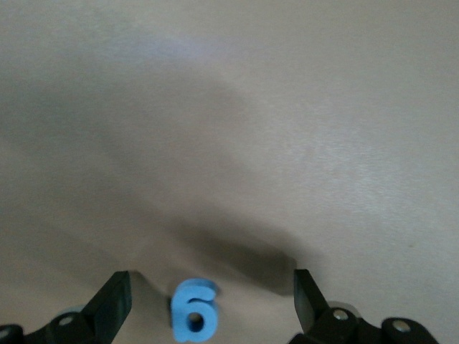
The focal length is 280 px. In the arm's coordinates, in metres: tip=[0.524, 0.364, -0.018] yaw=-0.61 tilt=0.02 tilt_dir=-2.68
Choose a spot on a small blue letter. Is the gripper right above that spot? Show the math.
Small blue letter: pixel (193, 310)
Spot straight below the gripper: (212, 274)
Offset right in the image ~ -0.010 m
Offset up in the image ~ -0.009 m
Image right, in the arm's axes = (cos(yaw), sin(yaw)) = (cos(-0.61), sin(-0.61)) = (0.820, -0.573)
Image up, in the arm's axes = (-sin(yaw), cos(yaw)) = (0.573, 0.820)
Move = offset right * image right + offset up * image up = -0.010 * (0.820, -0.573) + (-0.009) * (0.573, 0.820) = (-0.013, -0.002) m
New position = tip + move = (0.524, 0.364) + (-0.013, -0.002) = (0.511, 0.362) m
Distance to move = sqrt((-0.013)**2 + (-0.002)**2) = 0.013 m
Lined up (within 0.02 m)? 0.013 < 0.02, so yes
